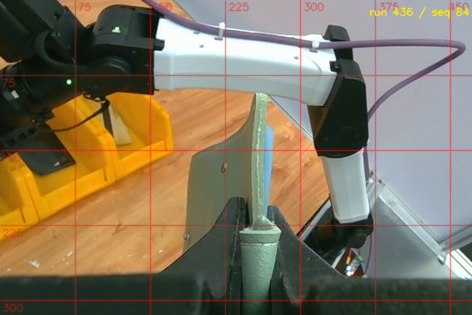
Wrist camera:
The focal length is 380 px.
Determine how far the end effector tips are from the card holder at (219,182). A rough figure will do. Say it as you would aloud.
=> four centimetres
